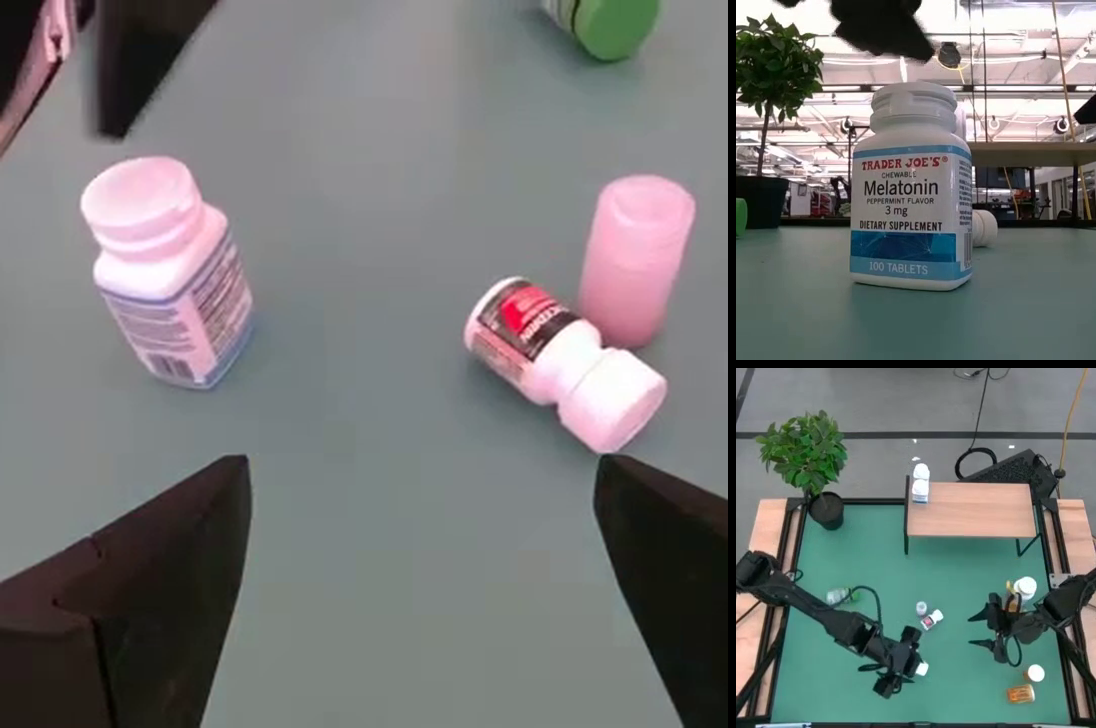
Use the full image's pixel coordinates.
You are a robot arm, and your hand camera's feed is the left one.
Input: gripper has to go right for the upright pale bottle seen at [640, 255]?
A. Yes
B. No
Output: A. Yes
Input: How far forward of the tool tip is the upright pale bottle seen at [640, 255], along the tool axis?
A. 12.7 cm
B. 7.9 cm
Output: A. 12.7 cm
